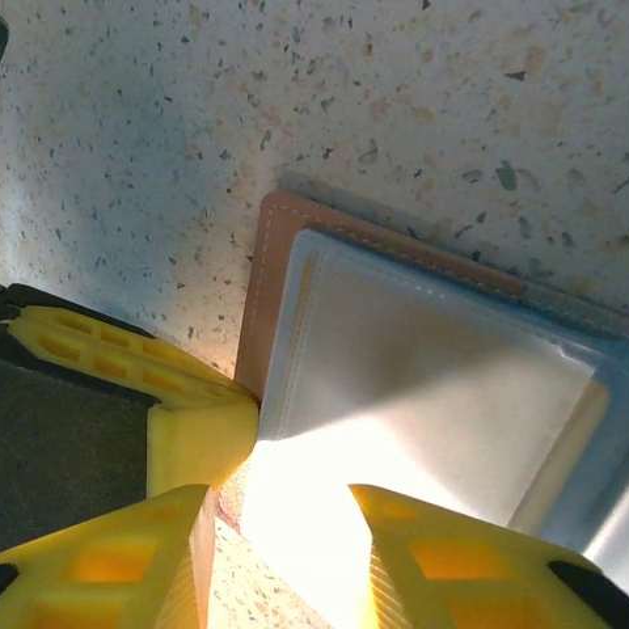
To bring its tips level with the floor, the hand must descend 3.7 centimeters.
